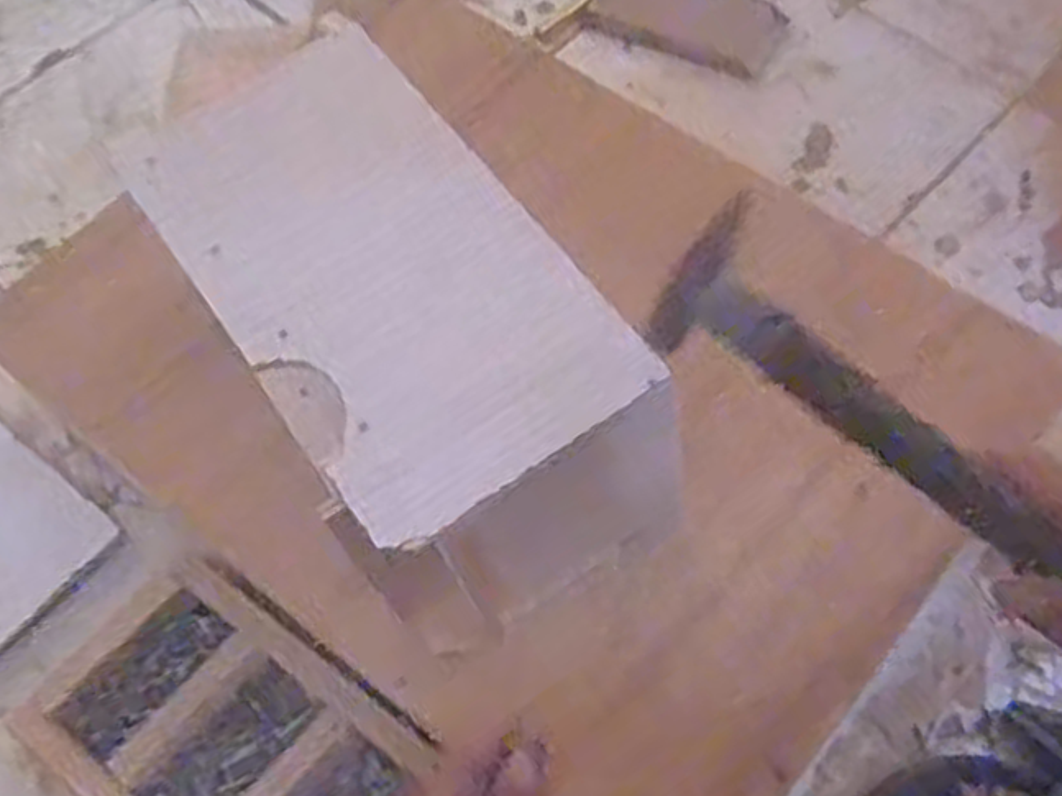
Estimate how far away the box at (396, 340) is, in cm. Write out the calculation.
Edges: (273, 65), (575, 579)
Real size ≈ 27.6 cm
Apparent size = √((575 − 273)² + (579 − 65)²) = 596 px
Focal length ≈ 1120 px
Depth = focal length × real size ÷ apparent size = 1120 × 27.6 ÷ 596 = 51.9 cm
